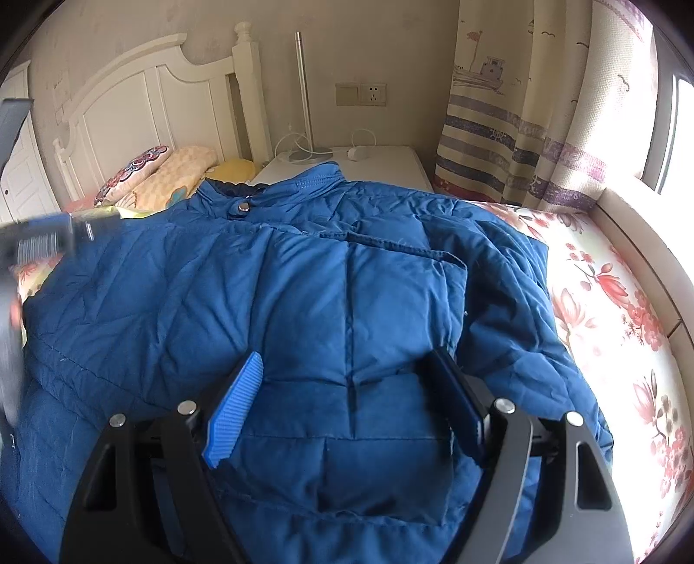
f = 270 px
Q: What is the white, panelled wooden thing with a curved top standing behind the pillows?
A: It is the headboard of a bed.
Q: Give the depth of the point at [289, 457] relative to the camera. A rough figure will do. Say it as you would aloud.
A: Eight centimetres.
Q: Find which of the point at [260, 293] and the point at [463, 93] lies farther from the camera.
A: The point at [463, 93].
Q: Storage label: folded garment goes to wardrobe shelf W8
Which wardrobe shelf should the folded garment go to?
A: The folded garment should go to wardrobe shelf W8.
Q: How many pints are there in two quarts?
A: There are four pints in two quarts.
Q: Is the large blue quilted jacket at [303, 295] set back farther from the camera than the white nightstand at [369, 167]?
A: No.
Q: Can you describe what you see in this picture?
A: A blue quilted garment lies on a bed with a floral cover in front of your gripper, with a white headboard, pillows, a bedside table and a curtain behind it.
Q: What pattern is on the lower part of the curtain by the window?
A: Horizontal stripes
